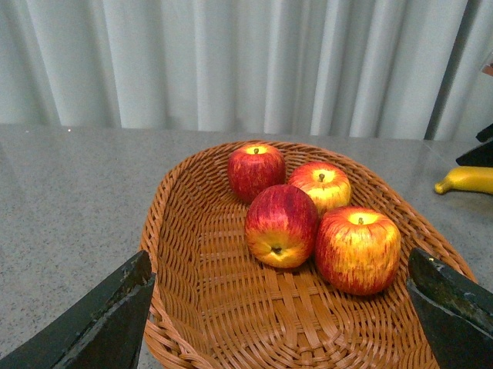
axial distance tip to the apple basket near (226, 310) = 0.086 meters
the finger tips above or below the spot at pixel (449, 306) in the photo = above
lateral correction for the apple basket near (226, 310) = left
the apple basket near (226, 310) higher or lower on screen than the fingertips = lower
